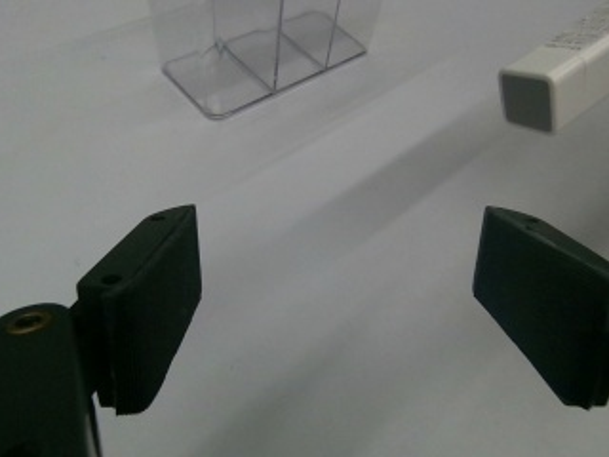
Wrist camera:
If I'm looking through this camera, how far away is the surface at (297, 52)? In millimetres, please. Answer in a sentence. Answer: From the lens, the surface at (297, 52) is about 234 mm away.
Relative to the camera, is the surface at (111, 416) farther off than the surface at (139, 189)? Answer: Nope.
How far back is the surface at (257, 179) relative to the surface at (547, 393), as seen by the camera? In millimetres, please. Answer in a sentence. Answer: Taking the surface at (547, 393) as the reference, the surface at (257, 179) is farther away by 45 mm.
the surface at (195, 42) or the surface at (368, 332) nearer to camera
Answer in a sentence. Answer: In this photo, of the surface at (195, 42) and the surface at (368, 332), the one closer to the camera is the surface at (368, 332).
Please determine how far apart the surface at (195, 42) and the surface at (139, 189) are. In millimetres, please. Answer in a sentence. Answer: From the surface at (195, 42) to the surface at (139, 189) it is 79 mm.
